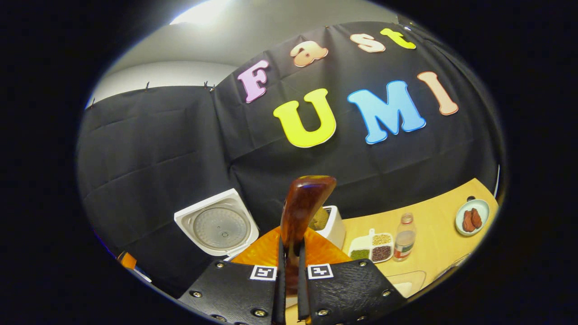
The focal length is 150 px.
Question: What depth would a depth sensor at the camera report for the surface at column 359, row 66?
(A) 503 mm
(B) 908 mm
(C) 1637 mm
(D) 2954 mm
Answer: (A)

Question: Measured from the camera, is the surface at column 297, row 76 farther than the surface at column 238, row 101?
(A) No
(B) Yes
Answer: (A)

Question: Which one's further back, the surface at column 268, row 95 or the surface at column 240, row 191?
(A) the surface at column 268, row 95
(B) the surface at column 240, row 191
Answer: (B)

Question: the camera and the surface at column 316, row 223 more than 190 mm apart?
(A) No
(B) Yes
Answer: (B)

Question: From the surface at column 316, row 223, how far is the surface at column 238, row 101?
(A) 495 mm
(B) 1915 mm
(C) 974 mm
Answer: (C)

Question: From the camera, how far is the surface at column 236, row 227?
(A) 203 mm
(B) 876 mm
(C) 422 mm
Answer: (C)

